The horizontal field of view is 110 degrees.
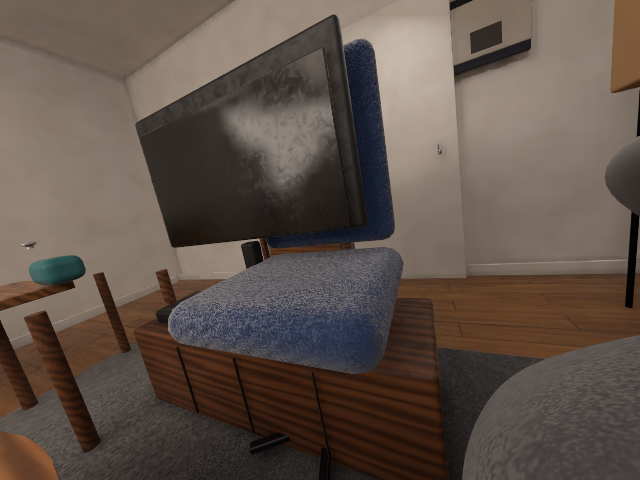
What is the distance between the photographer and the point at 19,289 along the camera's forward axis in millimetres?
1092

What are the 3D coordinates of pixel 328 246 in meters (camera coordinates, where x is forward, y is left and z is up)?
(2.181, -0.082, -0.063)

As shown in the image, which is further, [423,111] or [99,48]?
[99,48]

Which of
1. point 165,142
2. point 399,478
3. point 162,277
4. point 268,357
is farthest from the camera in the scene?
point 162,277

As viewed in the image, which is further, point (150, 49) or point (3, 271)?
point (150, 49)

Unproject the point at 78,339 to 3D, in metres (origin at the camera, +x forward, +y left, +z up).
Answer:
(1.903, 2.027, -0.835)

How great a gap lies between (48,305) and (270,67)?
10.115ft

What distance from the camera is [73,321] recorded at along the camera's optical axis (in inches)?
88.28

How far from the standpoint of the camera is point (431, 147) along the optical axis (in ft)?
5.398

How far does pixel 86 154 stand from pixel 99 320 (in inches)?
70.79

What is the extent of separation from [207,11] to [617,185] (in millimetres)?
3177

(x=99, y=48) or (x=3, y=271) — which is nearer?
(x=3, y=271)

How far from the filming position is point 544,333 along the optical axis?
41.76 inches

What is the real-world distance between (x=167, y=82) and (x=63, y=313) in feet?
8.836

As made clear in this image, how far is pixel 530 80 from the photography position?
1441mm

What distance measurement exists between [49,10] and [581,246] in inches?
176.13

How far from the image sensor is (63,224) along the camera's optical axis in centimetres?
229.4

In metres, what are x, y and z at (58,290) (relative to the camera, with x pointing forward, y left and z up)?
(1.046, 1.206, -0.233)

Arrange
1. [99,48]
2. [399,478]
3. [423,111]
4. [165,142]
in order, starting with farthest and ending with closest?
[99,48] → [423,111] → [165,142] → [399,478]

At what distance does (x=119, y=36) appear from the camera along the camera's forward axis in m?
2.252

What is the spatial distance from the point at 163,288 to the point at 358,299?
111.9 cm

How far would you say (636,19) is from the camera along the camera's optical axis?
0.602 meters

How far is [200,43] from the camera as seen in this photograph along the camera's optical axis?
233.5 cm
